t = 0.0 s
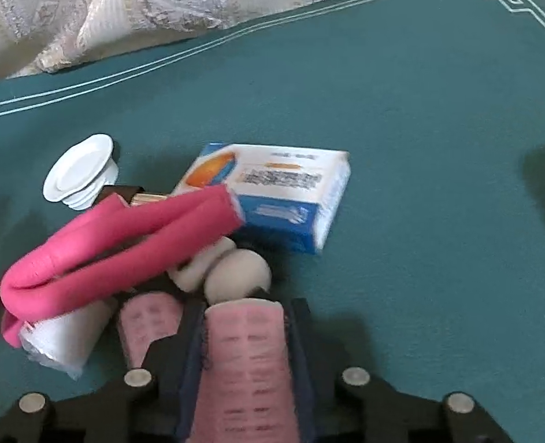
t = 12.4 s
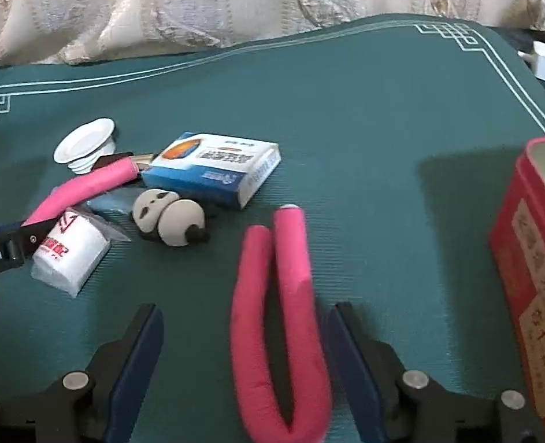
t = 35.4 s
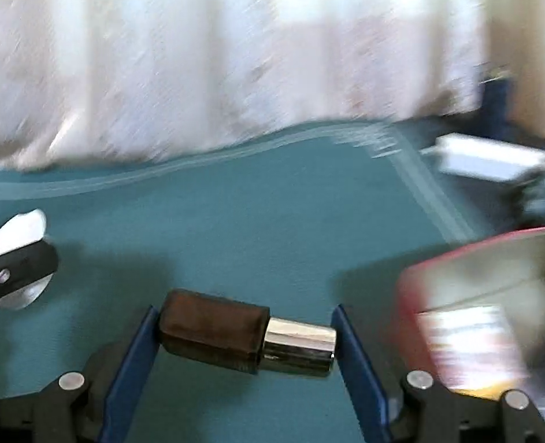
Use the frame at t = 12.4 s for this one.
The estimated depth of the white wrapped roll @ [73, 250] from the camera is 19 centimeters.
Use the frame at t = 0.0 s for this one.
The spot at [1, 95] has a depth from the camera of 34 centimeters.
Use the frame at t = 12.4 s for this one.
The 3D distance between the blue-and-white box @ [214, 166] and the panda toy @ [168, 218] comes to 5 centimeters.
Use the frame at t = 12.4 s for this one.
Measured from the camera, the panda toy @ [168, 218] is 19 centimeters away.
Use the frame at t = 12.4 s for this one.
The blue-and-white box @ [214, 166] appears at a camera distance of 22 centimeters.
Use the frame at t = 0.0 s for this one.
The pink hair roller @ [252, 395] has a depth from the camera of 10 centimeters.
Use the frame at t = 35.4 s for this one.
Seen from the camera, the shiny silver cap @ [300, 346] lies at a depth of 11 centimeters.
